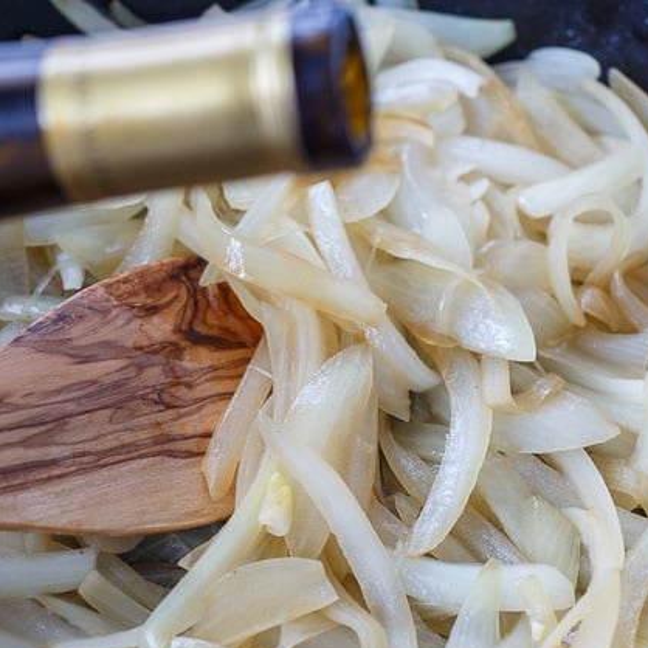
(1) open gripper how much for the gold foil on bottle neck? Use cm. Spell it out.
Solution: Three centimetres
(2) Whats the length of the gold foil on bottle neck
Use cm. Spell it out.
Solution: Four centimetres
